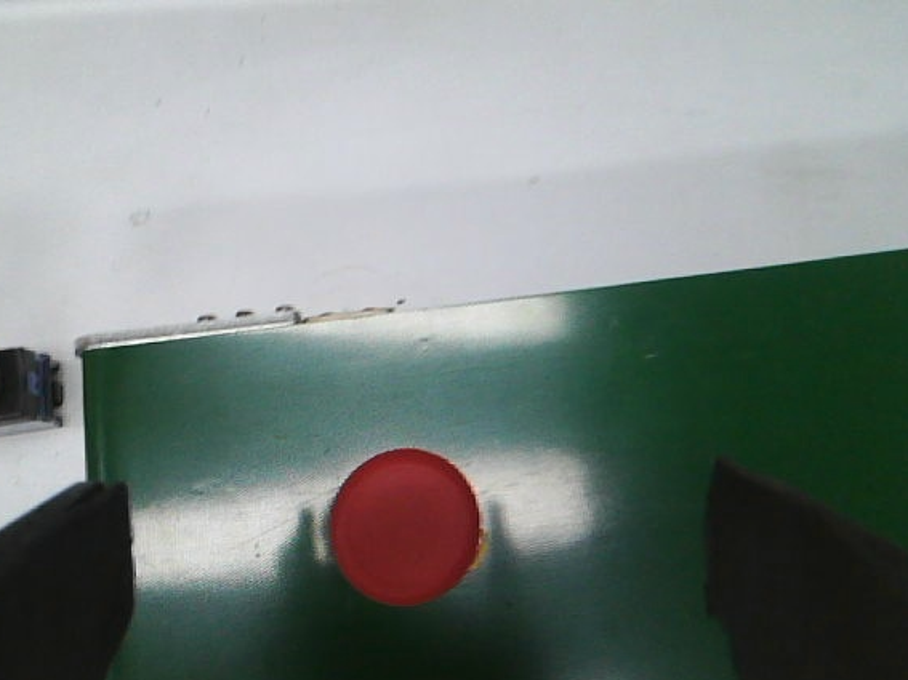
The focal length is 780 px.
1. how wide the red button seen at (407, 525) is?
about 4 centimeters
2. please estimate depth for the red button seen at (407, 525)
about 18 centimeters
